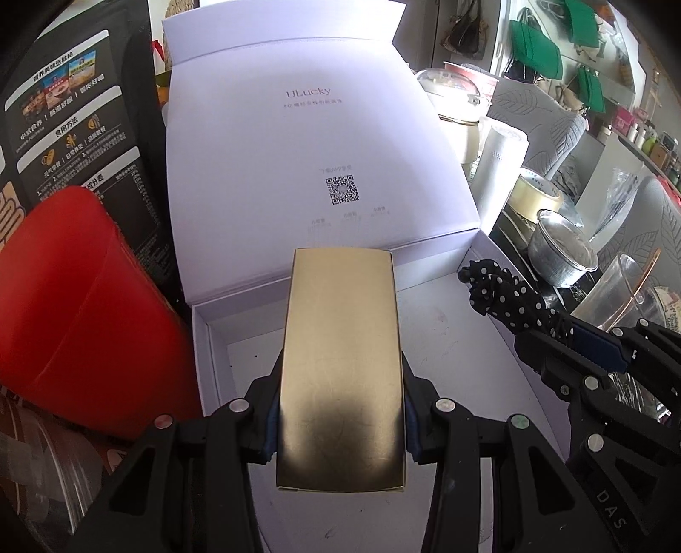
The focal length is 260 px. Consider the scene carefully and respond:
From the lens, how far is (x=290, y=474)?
7.1 centimetres

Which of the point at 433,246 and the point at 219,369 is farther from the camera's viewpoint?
the point at 433,246

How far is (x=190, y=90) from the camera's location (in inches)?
5.42

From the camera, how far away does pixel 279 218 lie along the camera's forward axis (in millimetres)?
151

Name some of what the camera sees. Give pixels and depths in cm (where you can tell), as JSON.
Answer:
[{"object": "red canister", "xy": [77, 306]}, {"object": "gold box", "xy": [341, 362], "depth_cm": 9.2}]

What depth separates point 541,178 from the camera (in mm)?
311

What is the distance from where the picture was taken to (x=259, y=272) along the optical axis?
14.8 centimetres

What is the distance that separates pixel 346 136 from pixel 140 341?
177 mm

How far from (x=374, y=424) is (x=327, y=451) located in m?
0.019

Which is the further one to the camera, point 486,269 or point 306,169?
point 306,169

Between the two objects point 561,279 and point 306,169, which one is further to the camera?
point 561,279

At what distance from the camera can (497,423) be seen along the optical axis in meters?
0.068

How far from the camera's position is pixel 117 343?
75mm

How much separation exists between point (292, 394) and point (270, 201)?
4.48 inches

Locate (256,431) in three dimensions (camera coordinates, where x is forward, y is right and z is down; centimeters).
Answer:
(7.0, -2.6, 4.5)

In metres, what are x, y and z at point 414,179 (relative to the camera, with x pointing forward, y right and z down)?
(0.174, 0.055, -0.080)

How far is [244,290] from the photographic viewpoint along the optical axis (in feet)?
0.479

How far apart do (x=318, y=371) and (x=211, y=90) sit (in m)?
0.212
